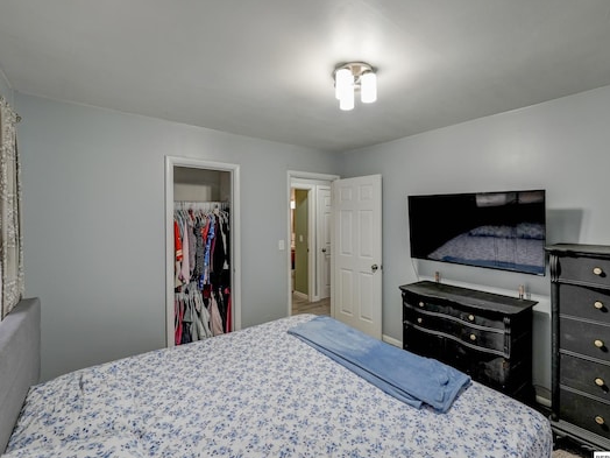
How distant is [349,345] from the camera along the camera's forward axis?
2026mm

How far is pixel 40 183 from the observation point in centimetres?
230

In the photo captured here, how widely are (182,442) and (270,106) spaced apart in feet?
7.21

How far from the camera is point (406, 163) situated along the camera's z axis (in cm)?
341

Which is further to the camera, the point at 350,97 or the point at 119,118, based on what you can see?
the point at 119,118

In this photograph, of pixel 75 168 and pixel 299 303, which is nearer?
pixel 75 168

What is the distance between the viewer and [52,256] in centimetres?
235

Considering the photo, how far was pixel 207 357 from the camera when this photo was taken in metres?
1.97

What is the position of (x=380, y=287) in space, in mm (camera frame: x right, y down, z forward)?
(873, 672, 3583)

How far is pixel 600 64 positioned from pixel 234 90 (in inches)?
87.9

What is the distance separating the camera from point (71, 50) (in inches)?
64.4

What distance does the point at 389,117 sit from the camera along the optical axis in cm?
272

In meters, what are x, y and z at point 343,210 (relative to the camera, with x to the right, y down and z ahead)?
(0.51, -0.24, 3.99)

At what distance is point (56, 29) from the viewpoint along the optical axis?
145 cm

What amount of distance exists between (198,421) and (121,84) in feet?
6.77

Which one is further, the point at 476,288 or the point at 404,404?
the point at 476,288

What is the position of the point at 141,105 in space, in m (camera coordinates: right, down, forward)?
(-1.29, -0.97, 2.44)

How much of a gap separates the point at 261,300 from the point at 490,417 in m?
2.47

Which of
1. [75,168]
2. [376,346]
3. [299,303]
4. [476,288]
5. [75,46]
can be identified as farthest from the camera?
[299,303]

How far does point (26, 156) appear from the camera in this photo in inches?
88.8

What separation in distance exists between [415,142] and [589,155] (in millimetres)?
1465

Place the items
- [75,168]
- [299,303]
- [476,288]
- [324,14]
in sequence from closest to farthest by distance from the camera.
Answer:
1. [324,14]
2. [75,168]
3. [476,288]
4. [299,303]

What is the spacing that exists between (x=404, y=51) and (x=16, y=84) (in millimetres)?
2493
